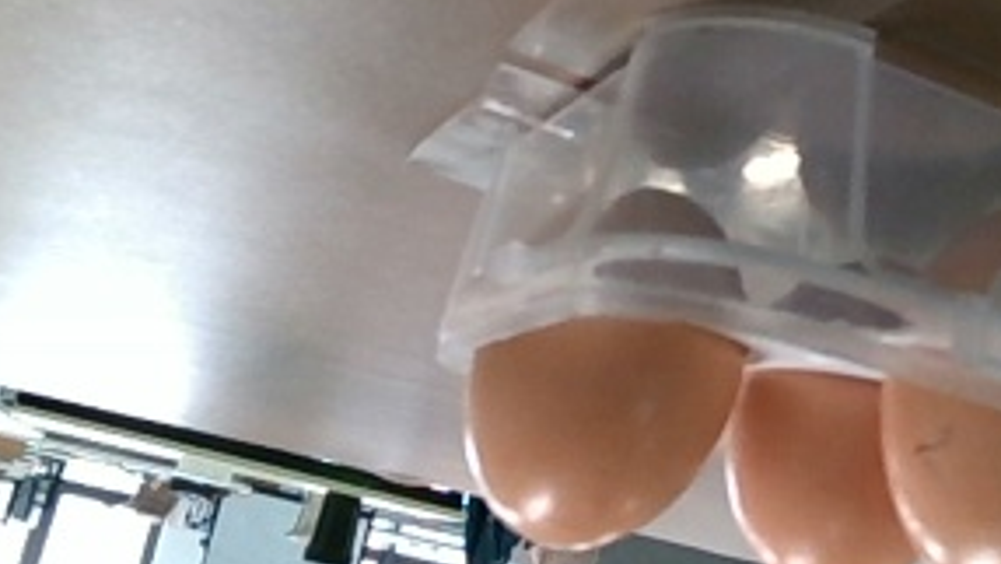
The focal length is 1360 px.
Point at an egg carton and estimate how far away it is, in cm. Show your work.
Location: (771, 187)
Edge pixels: (843, 370), (881, 61)
Apparent size = √((881 − 843)² + (370 − 61)²) = 311 px
Real size ≈ 3.7 cm
Distance from the camera = focal length × real size / apparent size = 1360 × 3.7 / 311 = 16.2 cm
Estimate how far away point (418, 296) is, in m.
0.394
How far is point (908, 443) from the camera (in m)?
0.186
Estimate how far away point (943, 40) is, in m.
0.165
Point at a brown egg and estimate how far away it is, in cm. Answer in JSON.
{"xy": [810, 495], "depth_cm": 21.5}
